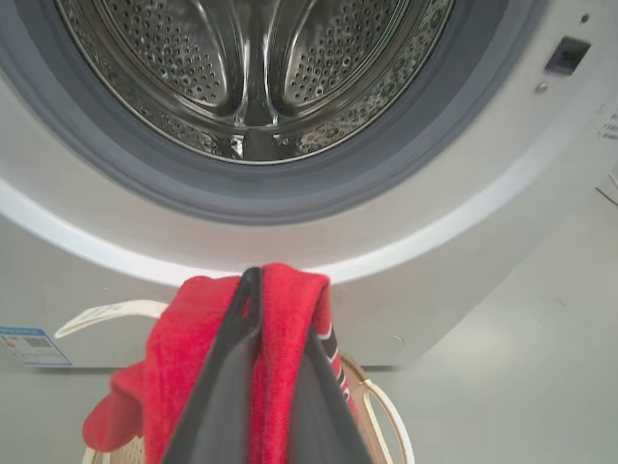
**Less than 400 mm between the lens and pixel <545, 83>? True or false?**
true

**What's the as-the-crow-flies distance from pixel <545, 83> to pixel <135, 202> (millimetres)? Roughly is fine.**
284

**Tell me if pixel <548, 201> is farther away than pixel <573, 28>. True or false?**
true

